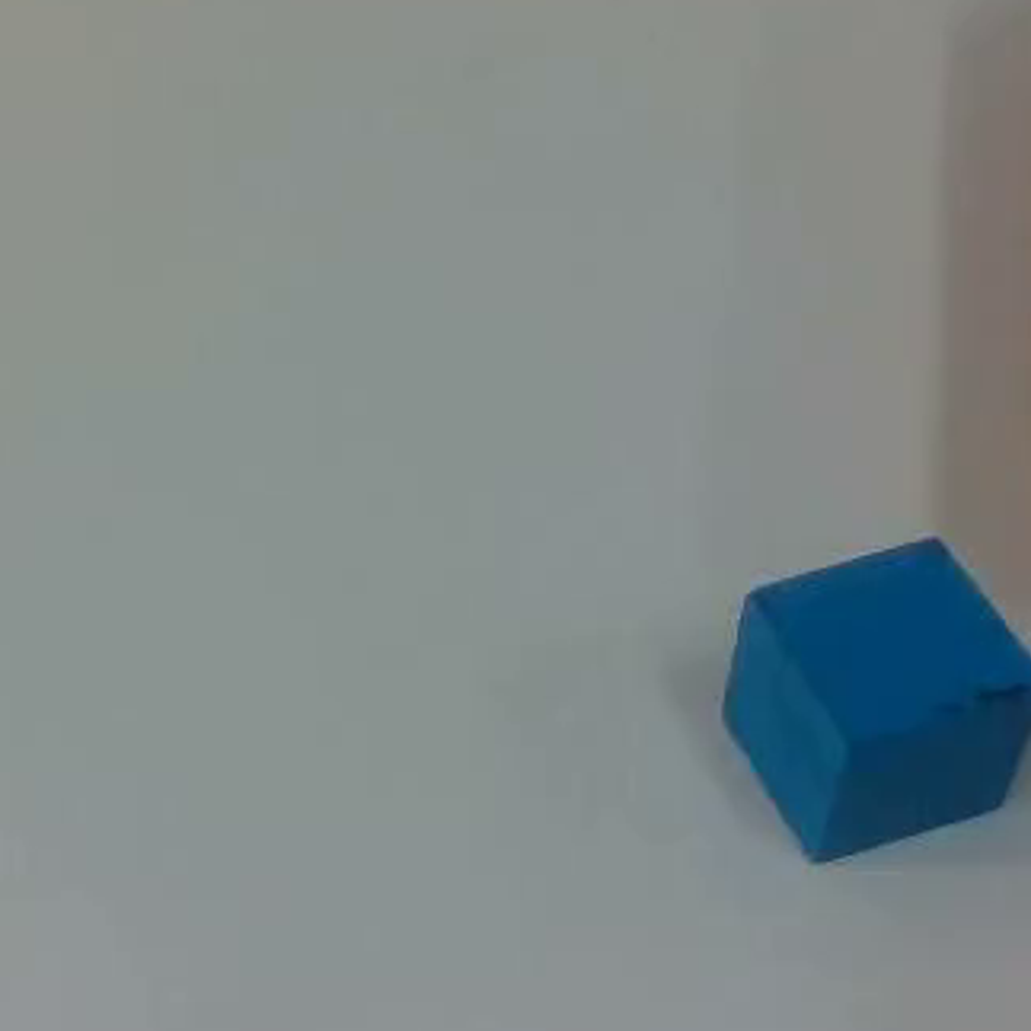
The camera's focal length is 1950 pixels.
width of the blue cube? 7.2 cm
